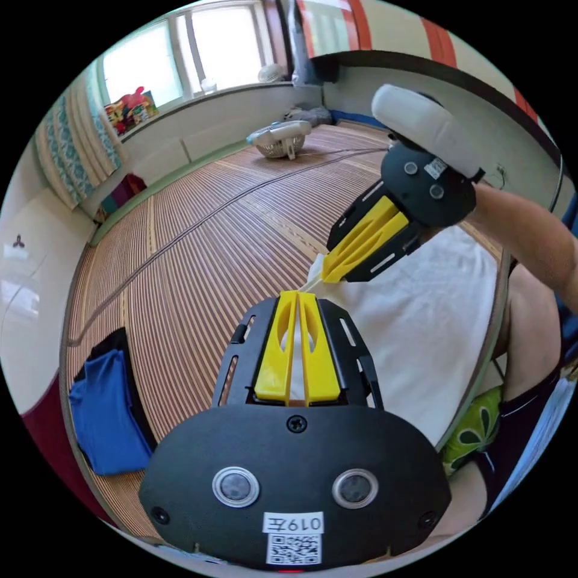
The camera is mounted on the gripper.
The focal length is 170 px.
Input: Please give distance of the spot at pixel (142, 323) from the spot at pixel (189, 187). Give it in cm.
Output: 74.4 cm.
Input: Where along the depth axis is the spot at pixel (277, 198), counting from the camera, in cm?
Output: 46.8 cm.
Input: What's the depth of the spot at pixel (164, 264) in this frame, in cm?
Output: 40.8 cm.
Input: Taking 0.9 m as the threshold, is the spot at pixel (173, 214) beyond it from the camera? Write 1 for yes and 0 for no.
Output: 0
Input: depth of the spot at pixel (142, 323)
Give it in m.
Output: 0.318 m.
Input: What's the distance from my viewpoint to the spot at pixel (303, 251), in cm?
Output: 34.9 cm.
